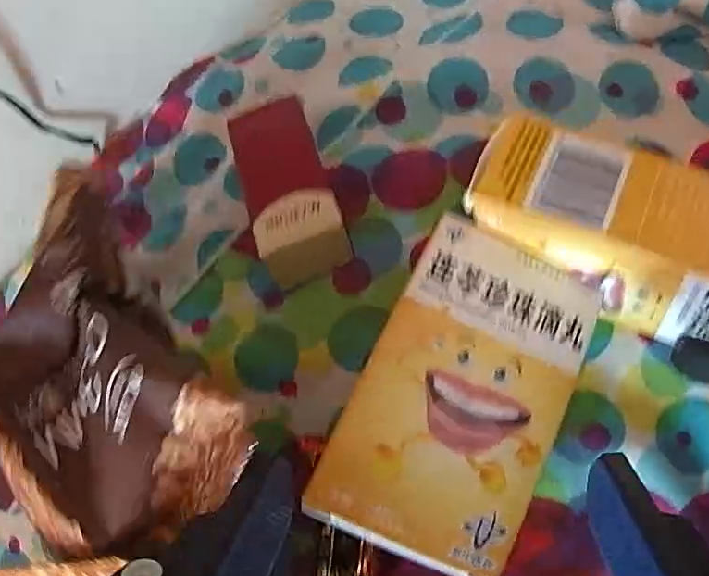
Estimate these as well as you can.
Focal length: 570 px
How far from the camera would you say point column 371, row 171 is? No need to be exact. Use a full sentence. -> From the lens, point column 371, row 171 is about 0.21 m away.
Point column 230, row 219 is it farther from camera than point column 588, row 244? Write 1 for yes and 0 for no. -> 1
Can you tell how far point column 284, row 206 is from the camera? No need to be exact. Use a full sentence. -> In camera coordinates, point column 284, row 206 has a depth of 0.18 m.
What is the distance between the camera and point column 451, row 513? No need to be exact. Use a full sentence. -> Along the camera's viewing axis, point column 451, row 513 is 0.12 m out.
